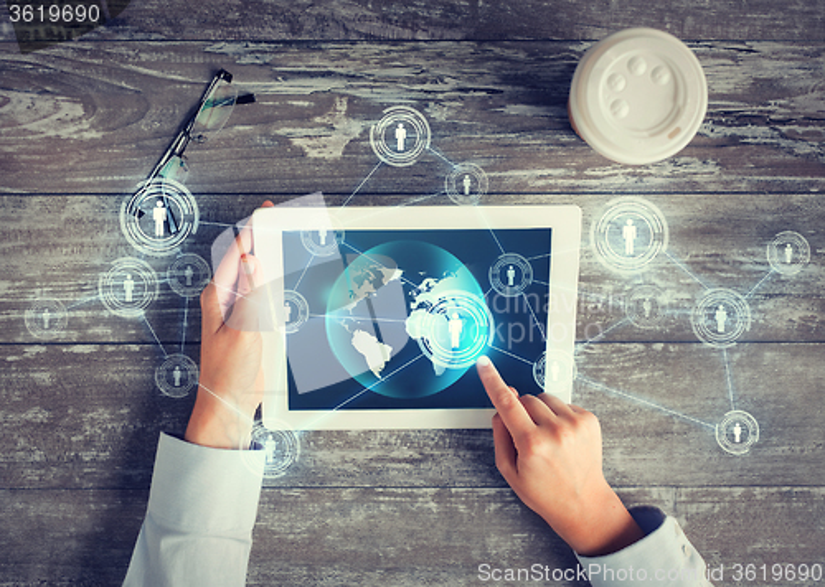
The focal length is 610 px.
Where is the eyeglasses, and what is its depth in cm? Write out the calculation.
Position in the image: (197, 132)
Edge pixels: (139, 216), (231, 75)
Apparent size = sqrt((231 - 139)^2 + (216 - 75)^2) = 168 px
Physical size: about 12.8 cm
Distance from the camera = focal length * physical size / apparent size = 610 * 12.8 / 168 = 46.5 cm
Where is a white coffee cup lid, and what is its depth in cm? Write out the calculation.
Position in the image: (639, 96)
Edge pixels: (579, 134), (697, 60)
Apparent size = sqrt((697 - 579)^2 + (134 - 60)^2) = 139 px
Physical size: about 9.5 cm
Distance from the camera = focal length * physical size / apparent size = 610 * 9.5 / 139 = 41.7 cm
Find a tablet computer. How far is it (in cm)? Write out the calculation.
Position in the image: (414, 312)
Edge pixels: (263, 332), (573, 289)
Apparent size = sqrt((573 - 263)^2 + (332 - 289)^2) = 313 px
Physical size: about 23.9 cm
Distance from the camera = focal length * physical size / apparent size = 610 * 23.9 / 313 = 46.6 cm
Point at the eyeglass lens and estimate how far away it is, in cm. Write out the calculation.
Position in the image: (215, 111)
Edge pixels: (197, 140), (230, 84)
Apparent size = sqrt((230 - 197)^2 + (140 - 84)^2) = 65 px
Physical size: about 4.9 cm
Distance from the camera = focal length * physical size / apparent size = 610 * 4.9 / 65 = 46.0 cm
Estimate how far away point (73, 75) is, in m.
0.47
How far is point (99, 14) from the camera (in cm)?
46.1
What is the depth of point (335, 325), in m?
0.47
